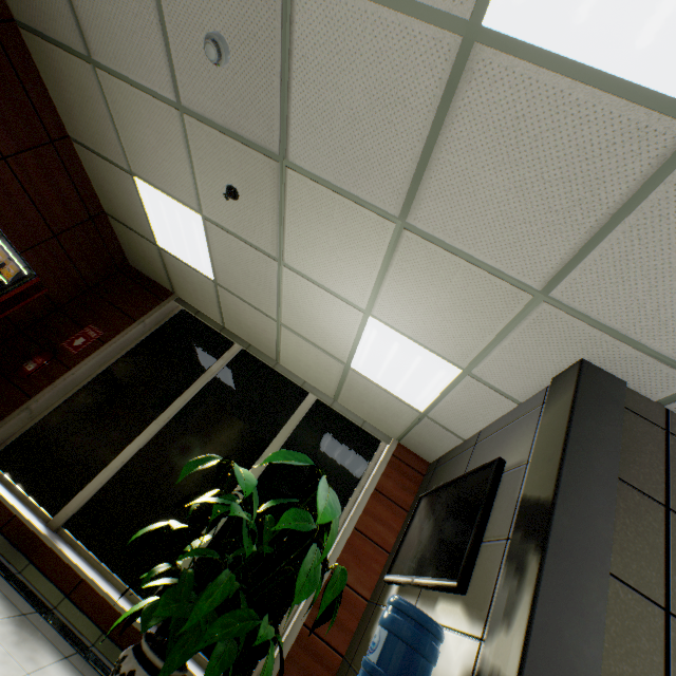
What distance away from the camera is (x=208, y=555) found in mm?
2842

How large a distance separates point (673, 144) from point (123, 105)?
388 cm

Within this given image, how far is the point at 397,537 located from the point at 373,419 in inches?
53.6

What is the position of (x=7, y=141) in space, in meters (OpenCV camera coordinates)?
(-3.36, -2.00, 3.44)

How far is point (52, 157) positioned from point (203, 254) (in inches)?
77.3

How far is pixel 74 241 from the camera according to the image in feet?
14.9

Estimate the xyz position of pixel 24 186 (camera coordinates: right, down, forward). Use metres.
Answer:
(-3.48, -1.68, 3.76)

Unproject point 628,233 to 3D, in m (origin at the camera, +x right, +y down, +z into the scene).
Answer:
(1.42, -0.51, 1.65)

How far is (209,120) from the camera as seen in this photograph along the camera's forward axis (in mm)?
2611

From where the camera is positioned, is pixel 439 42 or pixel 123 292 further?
pixel 123 292

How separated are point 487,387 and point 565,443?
105 cm

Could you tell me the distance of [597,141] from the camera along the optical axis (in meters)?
1.49

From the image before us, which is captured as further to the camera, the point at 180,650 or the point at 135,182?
the point at 135,182

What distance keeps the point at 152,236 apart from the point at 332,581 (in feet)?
14.6

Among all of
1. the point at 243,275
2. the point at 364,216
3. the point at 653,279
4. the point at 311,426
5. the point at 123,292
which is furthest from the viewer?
the point at 123,292

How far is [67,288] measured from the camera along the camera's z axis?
4.81 metres

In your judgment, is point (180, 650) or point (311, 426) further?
point (311, 426)

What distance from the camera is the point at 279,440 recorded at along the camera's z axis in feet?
14.5

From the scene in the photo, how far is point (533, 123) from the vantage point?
5.14 ft

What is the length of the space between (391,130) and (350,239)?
84 cm

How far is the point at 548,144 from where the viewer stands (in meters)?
1.59

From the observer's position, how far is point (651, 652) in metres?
1.41

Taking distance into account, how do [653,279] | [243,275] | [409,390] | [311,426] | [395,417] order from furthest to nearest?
[311,426], [395,417], [243,275], [409,390], [653,279]
